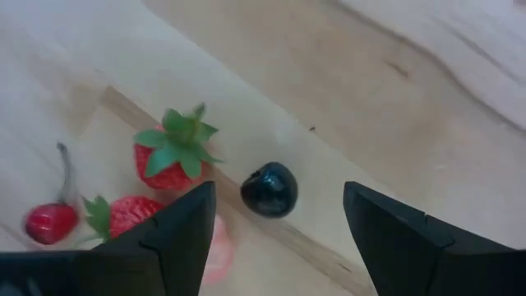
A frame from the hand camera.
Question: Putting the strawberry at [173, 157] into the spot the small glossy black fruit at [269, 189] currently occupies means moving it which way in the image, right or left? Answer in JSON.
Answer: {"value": "right"}

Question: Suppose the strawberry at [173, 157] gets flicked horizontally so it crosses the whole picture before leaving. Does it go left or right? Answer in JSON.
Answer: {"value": "right"}

